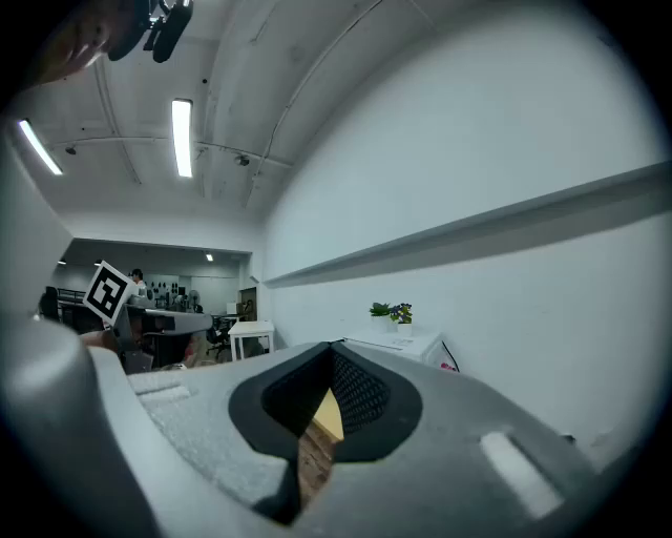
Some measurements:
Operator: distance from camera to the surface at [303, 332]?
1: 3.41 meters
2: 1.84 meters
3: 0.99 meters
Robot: 2: 1.84 meters
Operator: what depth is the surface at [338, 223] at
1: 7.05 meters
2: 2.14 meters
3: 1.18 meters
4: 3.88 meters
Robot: 3: 1.18 meters
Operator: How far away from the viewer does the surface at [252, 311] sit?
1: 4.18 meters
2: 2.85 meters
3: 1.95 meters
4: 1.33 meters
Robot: 1: 4.18 meters
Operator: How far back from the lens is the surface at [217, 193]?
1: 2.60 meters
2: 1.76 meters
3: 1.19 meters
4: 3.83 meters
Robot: 1: 2.60 meters
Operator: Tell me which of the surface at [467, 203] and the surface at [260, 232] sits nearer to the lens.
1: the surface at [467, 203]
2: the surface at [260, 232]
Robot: 1: the surface at [467, 203]
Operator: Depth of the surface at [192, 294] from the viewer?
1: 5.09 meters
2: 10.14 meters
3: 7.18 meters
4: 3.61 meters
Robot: 1: 5.09 meters
